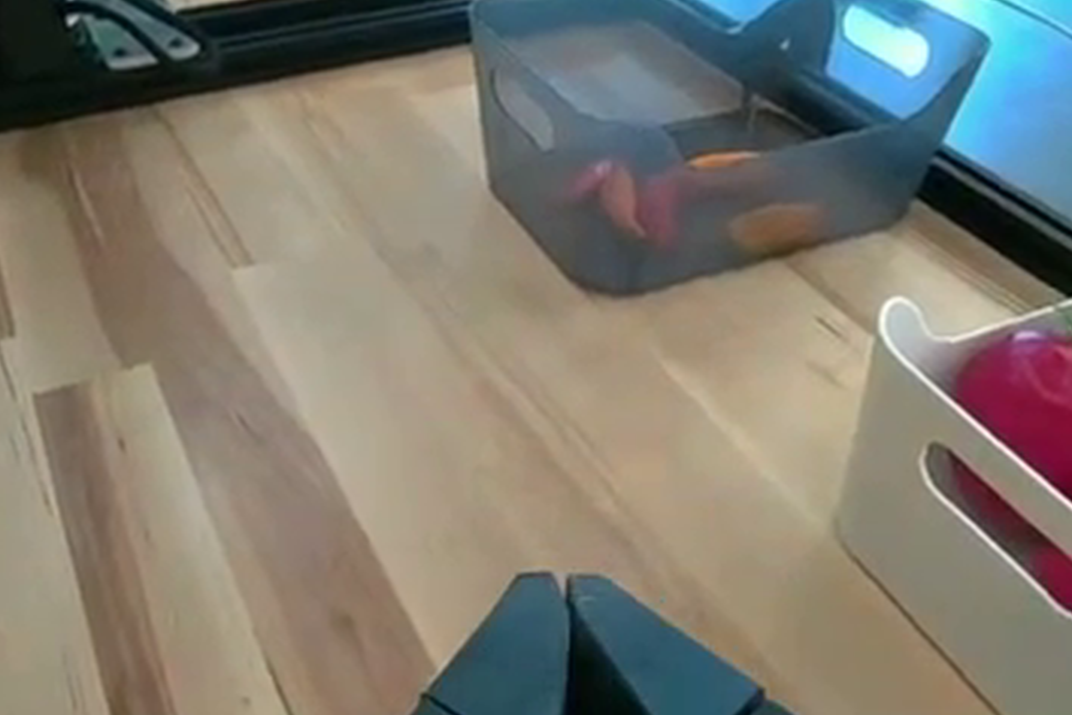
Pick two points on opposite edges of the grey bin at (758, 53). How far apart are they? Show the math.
Real size ≈ 20.6 cm
Edges: (487, 153), (969, 81)
Size in pixels = sqrt((969 - 487)^2 + (153 - 81)^2) = 487 px
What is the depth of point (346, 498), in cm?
33.1
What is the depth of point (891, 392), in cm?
26.9
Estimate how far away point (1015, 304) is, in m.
0.414
